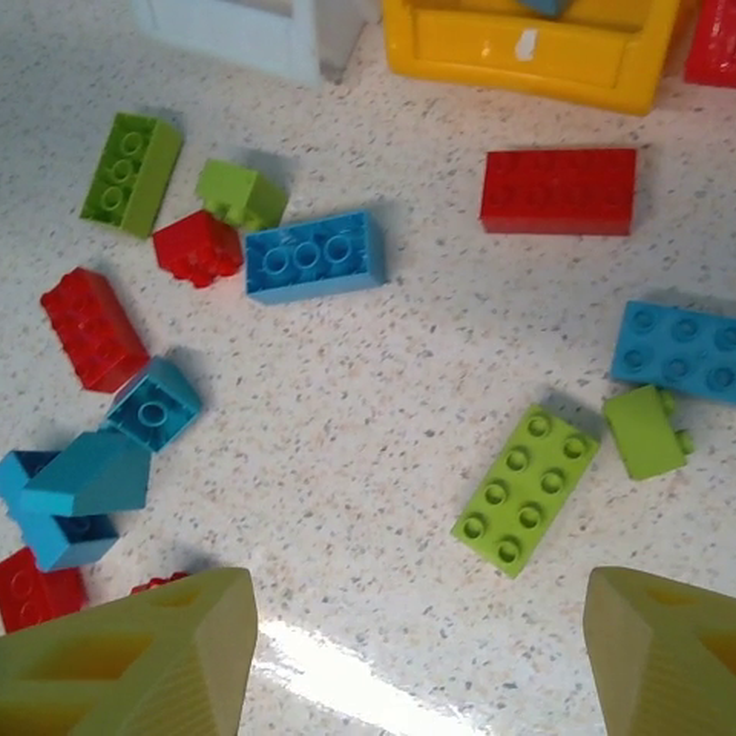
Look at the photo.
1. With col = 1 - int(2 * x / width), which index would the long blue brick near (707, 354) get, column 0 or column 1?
Column 0.
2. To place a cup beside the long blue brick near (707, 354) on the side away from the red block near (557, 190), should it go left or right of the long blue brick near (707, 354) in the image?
Right.
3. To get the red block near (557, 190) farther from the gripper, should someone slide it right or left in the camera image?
Right.
